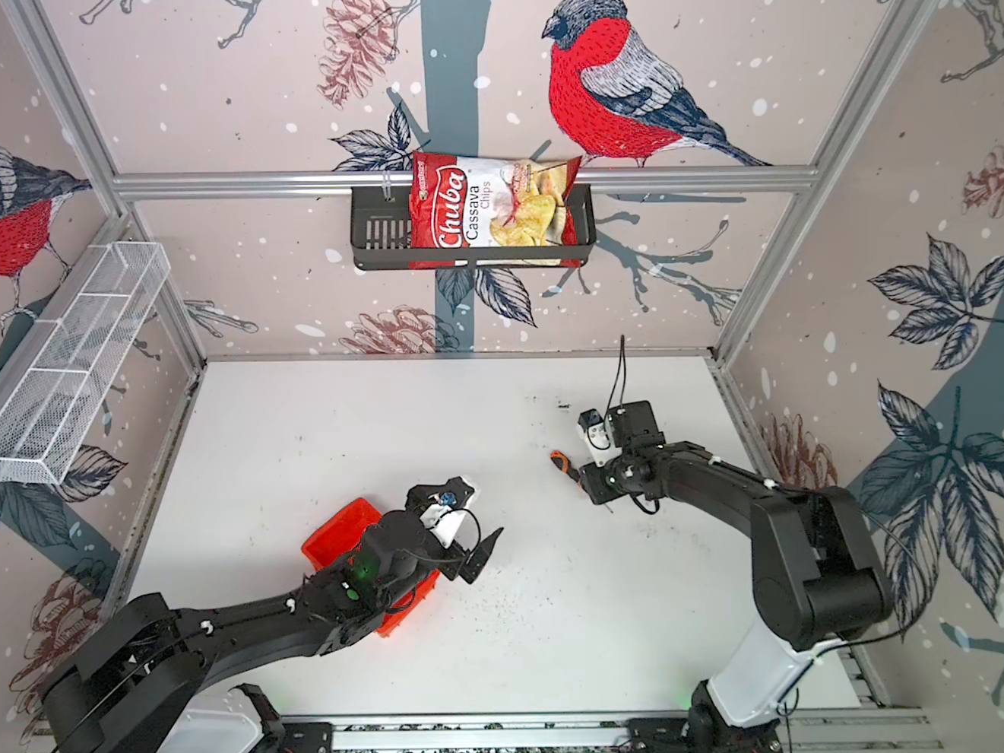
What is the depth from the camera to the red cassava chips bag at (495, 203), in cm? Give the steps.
Edge pixels: (494, 248), (496, 158)
Real span ≈ 13.5 cm
Span in the image = √((496 - 494)² + (248 - 158)²) = 90 px
Focal length ≈ 550 px
Depth = focal length × real span / span in the image = 550 × 13.5 / 90 = 82.5 cm
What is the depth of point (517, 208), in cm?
88.6
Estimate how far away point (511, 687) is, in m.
0.81
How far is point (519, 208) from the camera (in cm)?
88.8
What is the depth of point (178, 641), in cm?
46.2
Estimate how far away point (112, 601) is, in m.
0.94
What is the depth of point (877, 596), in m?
0.49
